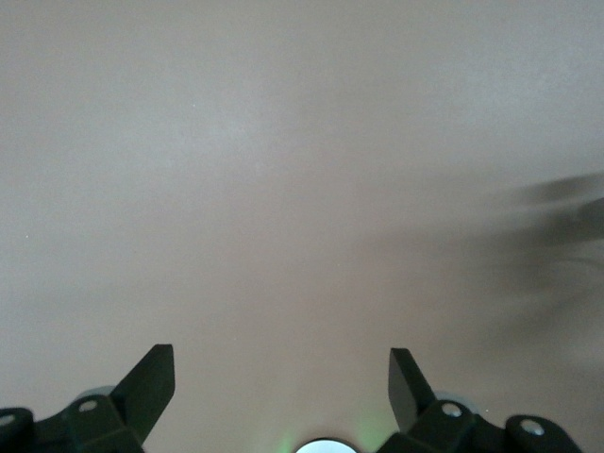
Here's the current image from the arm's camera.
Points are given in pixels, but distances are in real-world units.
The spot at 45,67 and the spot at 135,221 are 274 mm apart.
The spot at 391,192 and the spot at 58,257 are 584 mm apart.
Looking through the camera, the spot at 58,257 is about 638 mm away.
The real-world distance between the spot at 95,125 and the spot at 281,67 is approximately 315 mm.
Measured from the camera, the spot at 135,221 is 616 mm away.
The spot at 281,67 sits 550 mm from the camera.
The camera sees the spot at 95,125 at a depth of 586 mm.
